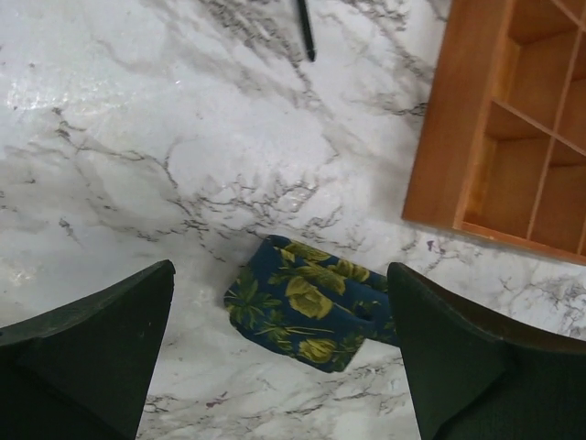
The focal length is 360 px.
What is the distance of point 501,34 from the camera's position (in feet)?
0.75

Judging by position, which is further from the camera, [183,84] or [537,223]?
[537,223]

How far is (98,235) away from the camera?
0.18 m

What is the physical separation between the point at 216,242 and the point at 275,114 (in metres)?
0.08

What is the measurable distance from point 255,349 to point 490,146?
255 mm

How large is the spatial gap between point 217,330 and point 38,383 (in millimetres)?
152

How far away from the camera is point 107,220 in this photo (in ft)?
0.60

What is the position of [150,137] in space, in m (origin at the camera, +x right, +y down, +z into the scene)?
(-0.076, -0.046, 0.186)

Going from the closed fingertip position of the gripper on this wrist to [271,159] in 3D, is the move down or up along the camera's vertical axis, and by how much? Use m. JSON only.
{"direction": "up", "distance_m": 0.058}

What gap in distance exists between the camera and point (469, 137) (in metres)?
0.23

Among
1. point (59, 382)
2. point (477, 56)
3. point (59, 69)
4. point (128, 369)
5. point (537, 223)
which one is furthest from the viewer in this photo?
point (537, 223)

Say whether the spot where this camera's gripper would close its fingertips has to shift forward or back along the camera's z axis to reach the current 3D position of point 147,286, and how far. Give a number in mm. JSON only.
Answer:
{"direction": "back", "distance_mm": 27}

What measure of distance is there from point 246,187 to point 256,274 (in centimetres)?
5.4

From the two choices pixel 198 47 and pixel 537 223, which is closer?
pixel 198 47

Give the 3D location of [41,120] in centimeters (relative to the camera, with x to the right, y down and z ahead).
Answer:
(-11.7, -4.8, 16.4)

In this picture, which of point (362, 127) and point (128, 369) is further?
point (362, 127)

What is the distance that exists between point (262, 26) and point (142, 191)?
116 mm

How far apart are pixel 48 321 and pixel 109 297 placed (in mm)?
19

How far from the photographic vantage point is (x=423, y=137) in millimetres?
270

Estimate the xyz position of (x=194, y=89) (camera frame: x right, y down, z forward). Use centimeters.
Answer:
(-5.5, -7.3, 19.3)

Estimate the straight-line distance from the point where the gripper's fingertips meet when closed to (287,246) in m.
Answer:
0.07

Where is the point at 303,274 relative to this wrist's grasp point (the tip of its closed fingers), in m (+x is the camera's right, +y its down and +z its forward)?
(0.011, 0.009, 0.048)

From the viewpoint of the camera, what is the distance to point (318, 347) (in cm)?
19.8

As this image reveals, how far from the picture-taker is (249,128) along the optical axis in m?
0.21

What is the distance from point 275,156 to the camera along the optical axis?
0.22 m

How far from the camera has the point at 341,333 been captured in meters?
0.20

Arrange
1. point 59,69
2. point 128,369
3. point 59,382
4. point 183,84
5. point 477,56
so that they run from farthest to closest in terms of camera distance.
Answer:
1. point 477,56
2. point 183,84
3. point 59,69
4. point 128,369
5. point 59,382
